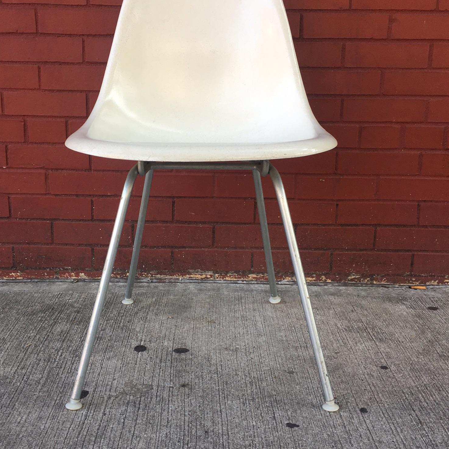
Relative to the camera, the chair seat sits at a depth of 1.27 meters.
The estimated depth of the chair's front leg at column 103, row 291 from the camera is 1.34 meters.
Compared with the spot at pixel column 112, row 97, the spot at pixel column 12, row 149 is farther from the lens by 0.29 meters.
